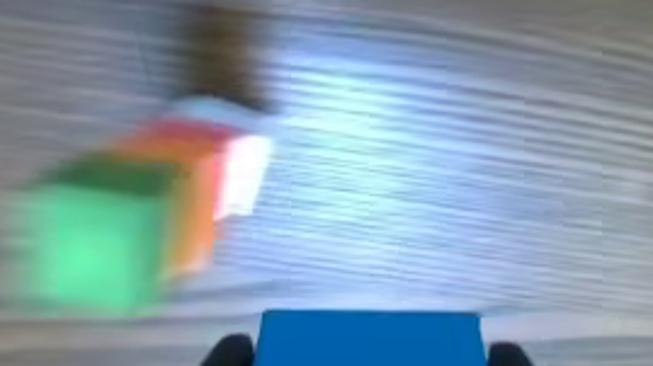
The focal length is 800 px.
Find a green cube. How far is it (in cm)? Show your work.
Pixel: (95, 207)
Edge pixels: (79, 311), (104, 153)
Apparent size = √((104 - 79)² + (311 - 153)²) = 160 px
Actual size ≈ 3.5 cm
Depth = focal length · actual size / apparent size = 800 · 3.5 / 160 = 17.5 cm
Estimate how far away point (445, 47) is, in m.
0.25
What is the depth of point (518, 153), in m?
0.26
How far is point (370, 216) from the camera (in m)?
0.26
